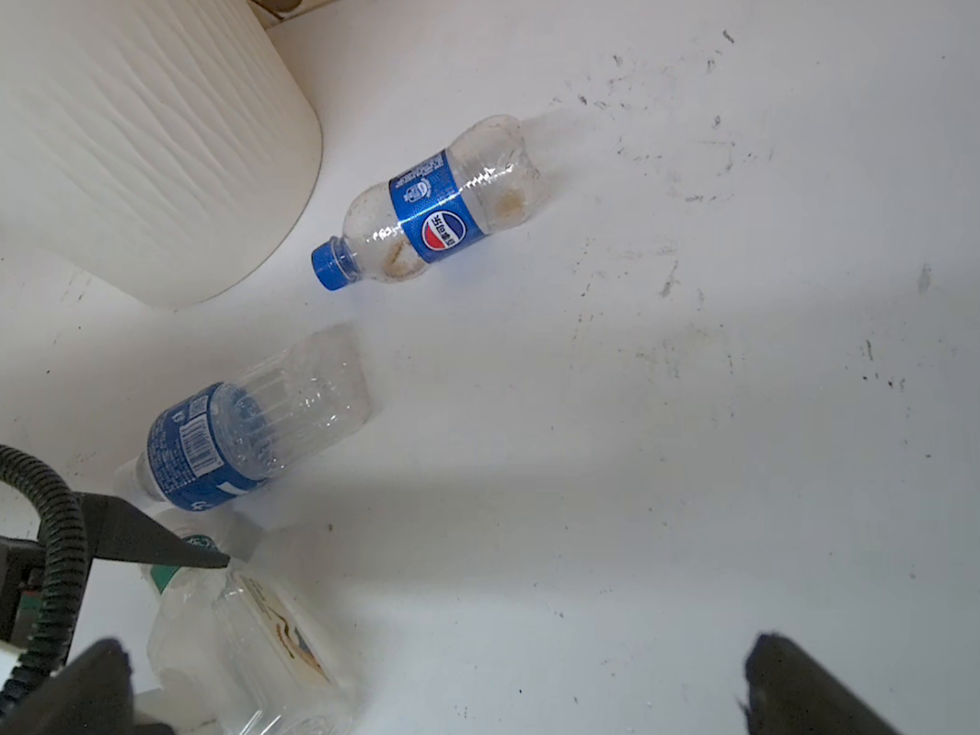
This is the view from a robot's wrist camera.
1. Depth of the blue-labelled bottle at (262, 419) from the viewer in inches?
14
2. Say how far the tool tip is from the blue-capped Pepsi bottle at (470, 189). [inches]
12
3. gripper to the blue-labelled bottle at (262, 419): go left or go right?
left
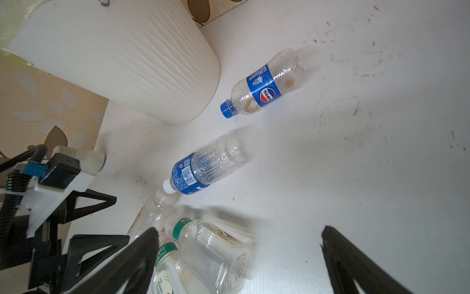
4. Depth of the plain bottle at (214, 254) from the viewer in inches?
9
5. gripper to the plain bottle at (214, 254): go left or go right?
left
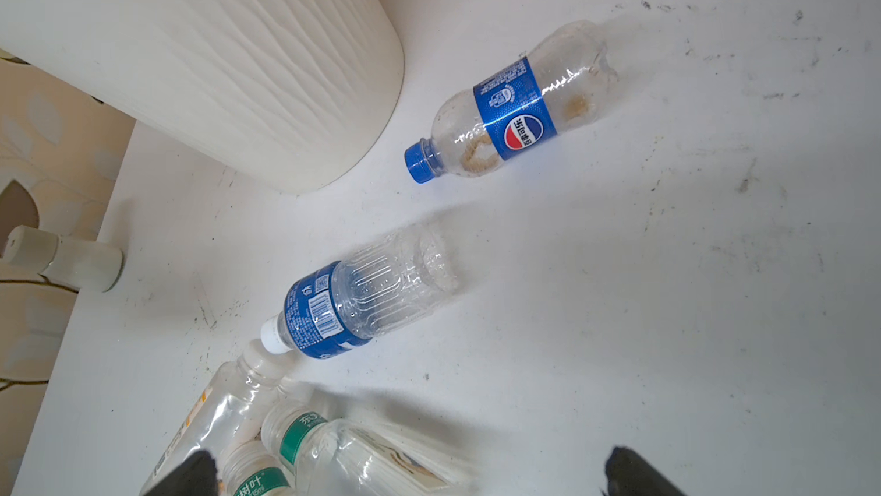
6. Depth of the plain bottle at (548, 95) from the viewer in inches?
10
7. gripper to the plain bottle at (548, 95): go left or go right?
right
